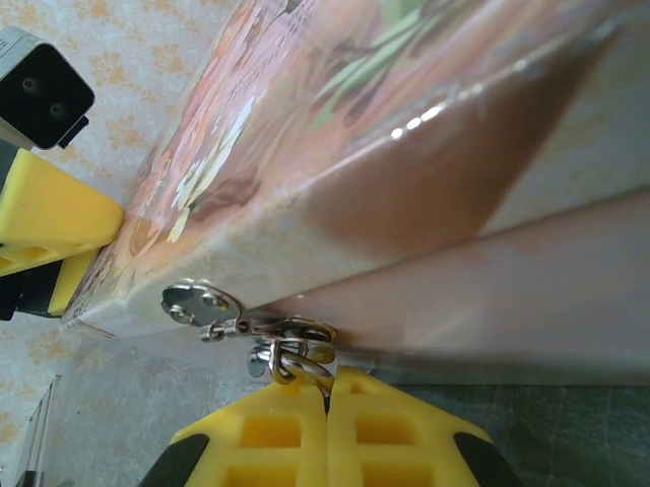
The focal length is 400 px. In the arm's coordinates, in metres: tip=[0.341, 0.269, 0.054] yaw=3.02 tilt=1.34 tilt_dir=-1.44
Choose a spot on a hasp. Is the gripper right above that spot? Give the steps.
Hasp: at (201, 303)
Spot straight below the gripper: (330, 389)
Offset right in the picture ~ 0.005 m (as if seen from straight overhead; perspective puts the point's pixel left of the landing spot)
Offset up in the picture ~ 0.004 m
Picture right, in the arm's axes = (cos(yaw), sin(yaw)) = (cos(3.02), sin(3.02)) = (-0.993, 0.121)
Picture up, in the arm's axes = (-sin(yaw), cos(yaw)) = (-0.121, -0.993)
Move = offset right * picture right + offset up * picture up = 0.005 * (-0.993, 0.121) + 0.004 * (-0.121, -0.993) = (-0.005, -0.003) m
Goal = tip + move = (0.341, 0.269) + (-0.005, -0.003) = (0.336, 0.266) m
Distance to move = sqrt((-0.005)**2 + (-0.003)**2) = 0.006 m
Lined up (within 0.02 m)? 0.006 < 0.02, so yes
